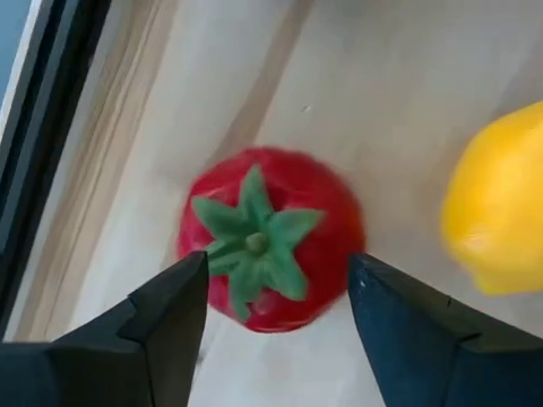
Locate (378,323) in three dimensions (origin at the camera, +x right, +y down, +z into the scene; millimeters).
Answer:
(25, 28, 86)

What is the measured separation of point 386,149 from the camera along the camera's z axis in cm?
16.1

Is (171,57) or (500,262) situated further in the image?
(171,57)

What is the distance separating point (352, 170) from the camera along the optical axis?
0.539ft

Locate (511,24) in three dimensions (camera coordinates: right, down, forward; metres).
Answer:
(0.095, -0.071, 0.150)

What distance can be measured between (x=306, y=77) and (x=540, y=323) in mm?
143

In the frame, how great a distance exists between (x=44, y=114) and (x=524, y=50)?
21.1cm

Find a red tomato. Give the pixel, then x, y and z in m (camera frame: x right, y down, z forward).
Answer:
[269, 240], at (-0.001, 0.011, 0.111)

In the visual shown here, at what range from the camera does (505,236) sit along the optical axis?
0.115m

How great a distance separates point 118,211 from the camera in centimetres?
18.4

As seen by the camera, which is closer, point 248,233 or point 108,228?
point 248,233

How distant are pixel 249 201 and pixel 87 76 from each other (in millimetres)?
127

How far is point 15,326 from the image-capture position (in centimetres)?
20.0

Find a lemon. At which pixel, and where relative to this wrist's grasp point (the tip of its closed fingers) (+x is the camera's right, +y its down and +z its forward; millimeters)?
[533,193], offset (74, -23, 3)

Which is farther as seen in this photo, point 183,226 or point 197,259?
point 183,226

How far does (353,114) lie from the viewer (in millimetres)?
162

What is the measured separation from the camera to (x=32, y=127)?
0.171 metres

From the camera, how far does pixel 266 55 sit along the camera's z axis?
0.166m

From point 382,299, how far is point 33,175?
7.00 inches
